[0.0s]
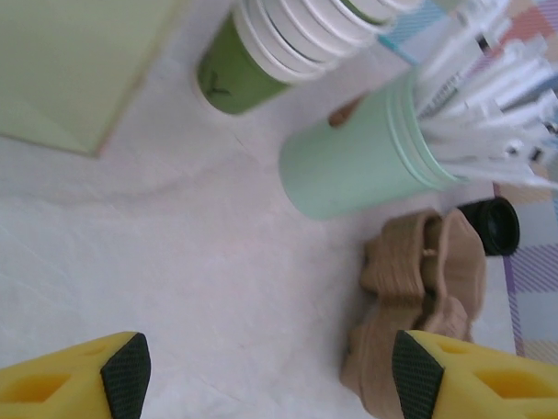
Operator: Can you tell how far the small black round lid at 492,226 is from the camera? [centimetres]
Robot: Looks like 56.2 cm.
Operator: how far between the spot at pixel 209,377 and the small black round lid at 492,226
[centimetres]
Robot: Somewhere around 48.5 cm.
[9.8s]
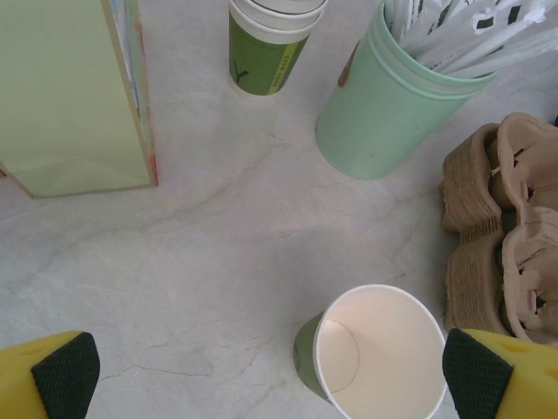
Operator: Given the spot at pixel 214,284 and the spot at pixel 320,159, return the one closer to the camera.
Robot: Pretty sure it's the spot at pixel 214,284.
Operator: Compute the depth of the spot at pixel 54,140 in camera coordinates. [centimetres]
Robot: The spot at pixel 54,140 sits about 24.5 cm away.
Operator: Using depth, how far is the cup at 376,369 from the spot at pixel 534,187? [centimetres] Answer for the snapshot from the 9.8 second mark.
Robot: It's about 23.5 cm.
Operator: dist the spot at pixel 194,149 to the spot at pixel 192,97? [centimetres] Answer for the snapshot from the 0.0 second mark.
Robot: 5.1 cm or so.
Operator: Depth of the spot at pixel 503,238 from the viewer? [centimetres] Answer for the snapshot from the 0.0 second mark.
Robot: Looks like 56.7 cm.
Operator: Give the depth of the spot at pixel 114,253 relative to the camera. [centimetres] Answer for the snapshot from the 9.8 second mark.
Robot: Roughly 31.2 cm.
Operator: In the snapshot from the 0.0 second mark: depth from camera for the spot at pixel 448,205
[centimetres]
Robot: Maybe 60.1 cm.
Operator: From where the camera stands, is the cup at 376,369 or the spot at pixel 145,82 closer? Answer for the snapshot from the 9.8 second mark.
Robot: That would be the cup at 376,369.
